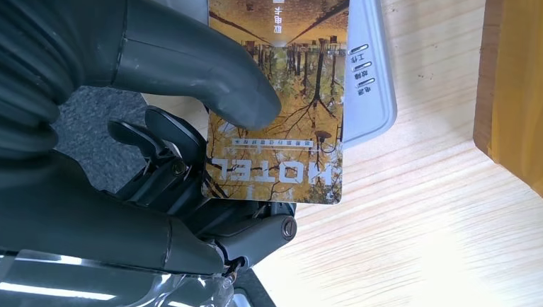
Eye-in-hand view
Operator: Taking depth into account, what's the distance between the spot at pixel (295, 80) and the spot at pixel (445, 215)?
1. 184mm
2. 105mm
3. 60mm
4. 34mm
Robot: 1. 184mm
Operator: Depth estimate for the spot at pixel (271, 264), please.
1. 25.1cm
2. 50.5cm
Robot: 1. 25.1cm
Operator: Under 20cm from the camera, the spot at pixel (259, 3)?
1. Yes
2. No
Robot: 1. Yes
